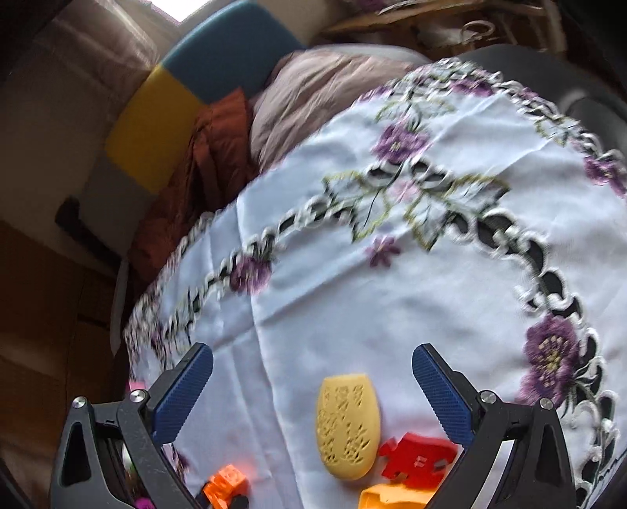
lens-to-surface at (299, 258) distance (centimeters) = 22
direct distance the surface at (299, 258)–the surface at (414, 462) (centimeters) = 19
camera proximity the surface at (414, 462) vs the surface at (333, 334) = surface at (414, 462)
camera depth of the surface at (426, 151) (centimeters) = 19
